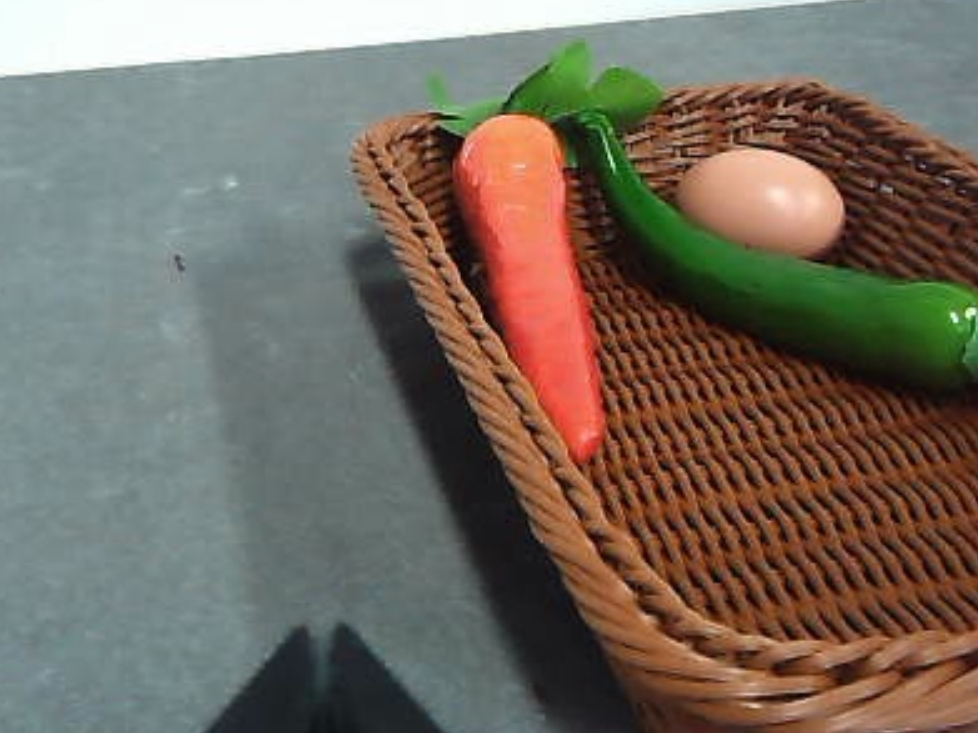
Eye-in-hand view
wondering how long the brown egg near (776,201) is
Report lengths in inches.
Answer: 2.2
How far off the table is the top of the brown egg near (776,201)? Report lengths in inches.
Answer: 2.1
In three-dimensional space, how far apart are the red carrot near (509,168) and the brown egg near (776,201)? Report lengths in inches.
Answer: 3.8
